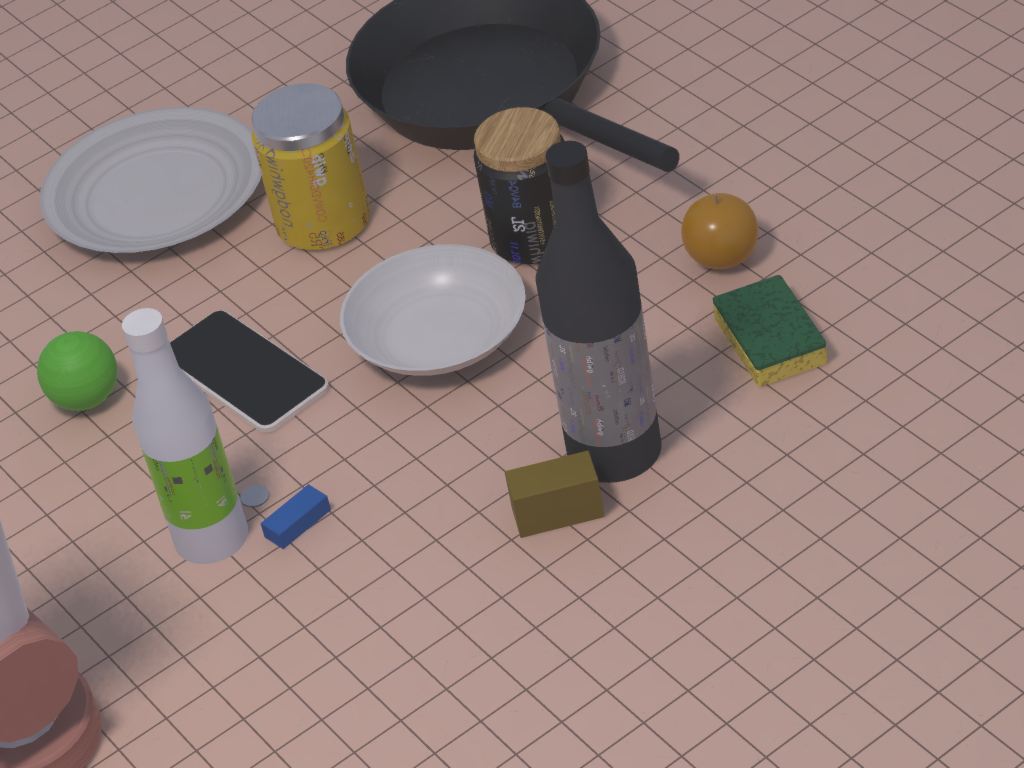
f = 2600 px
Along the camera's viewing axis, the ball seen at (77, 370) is 7.0 ft out.
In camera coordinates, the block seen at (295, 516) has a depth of 6.7 ft.
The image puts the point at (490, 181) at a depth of 7.2 ft.
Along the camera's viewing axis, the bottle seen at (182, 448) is 6.4 ft out.
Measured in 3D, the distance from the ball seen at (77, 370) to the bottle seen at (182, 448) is 0.8 ft.
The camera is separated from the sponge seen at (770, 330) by 6.9 ft.
